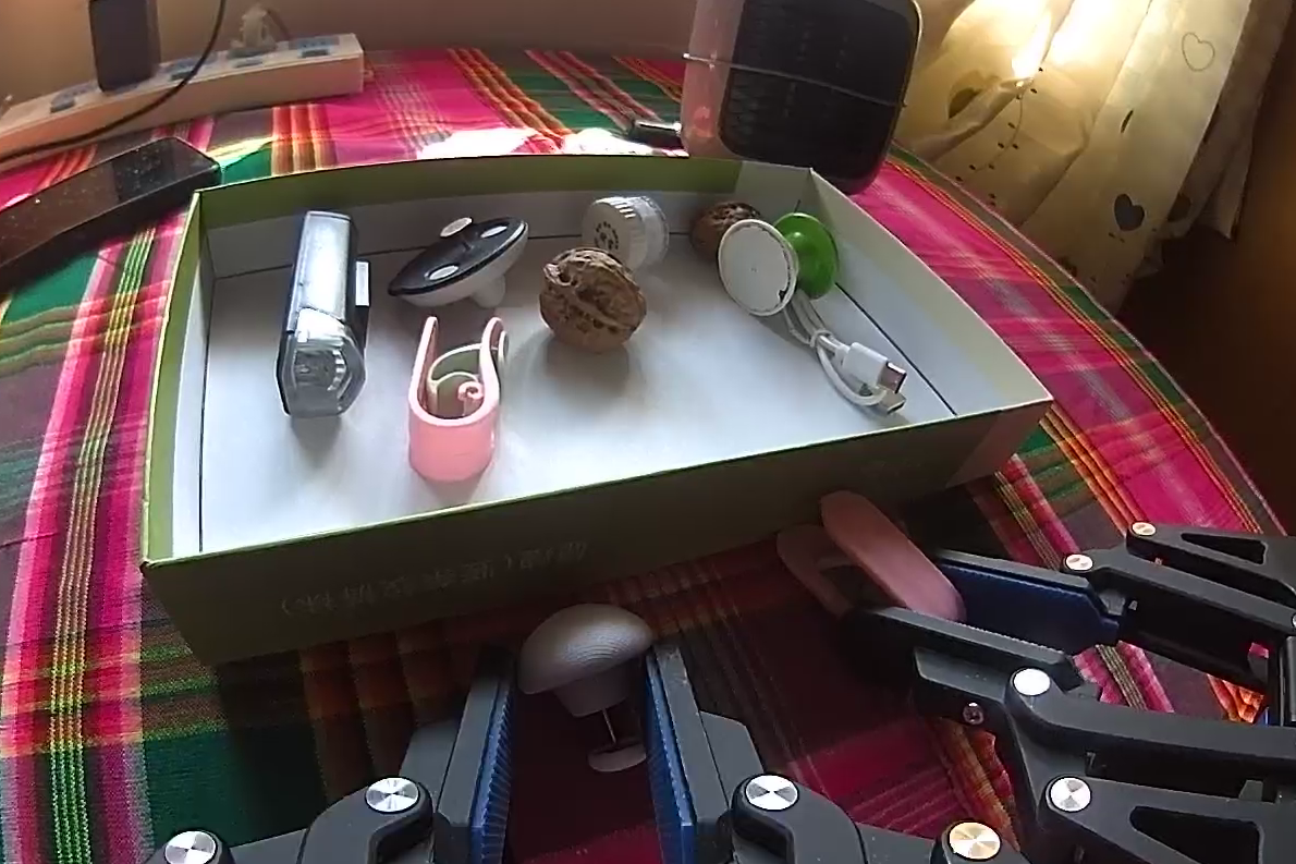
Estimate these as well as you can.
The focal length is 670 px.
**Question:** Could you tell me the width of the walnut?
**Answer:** 1.1 in

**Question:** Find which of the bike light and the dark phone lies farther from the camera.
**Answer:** The dark phone

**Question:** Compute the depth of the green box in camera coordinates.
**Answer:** 4.5 in

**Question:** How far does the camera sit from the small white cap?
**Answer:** 8.2 in

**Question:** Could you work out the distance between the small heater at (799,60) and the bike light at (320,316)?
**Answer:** 10.2 in

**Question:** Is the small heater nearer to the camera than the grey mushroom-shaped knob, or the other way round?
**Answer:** The grey mushroom-shaped knob

